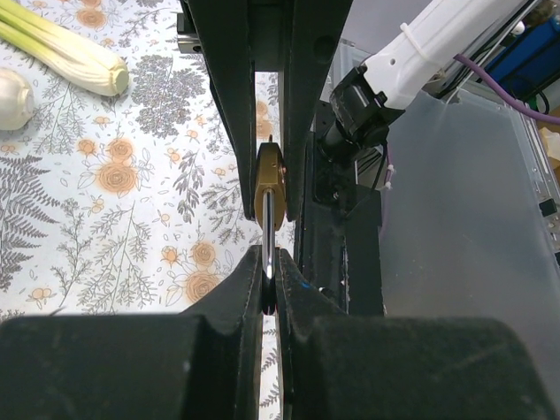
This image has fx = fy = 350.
Looking at this photo, is pixel (311, 288) or pixel (301, 240) farther from where the picture was taken?
=> Pixel (301, 240)
Looking at this photo, is pixel (544, 109) or pixel (554, 195) farther from where the picture was taken?
=> Pixel (544, 109)
Looking at this photo, is pixel (457, 156) or pixel (462, 347) farther from where the picture was taken?
=> Pixel (457, 156)
Say the depth of pixel (203, 108).
=> About 50.9 cm
how far away is pixel (544, 109) from pixel (457, 156)
=> About 205.4 cm
How distant is pixel (301, 240) from pixel (203, 108)?
=> About 24.0 cm
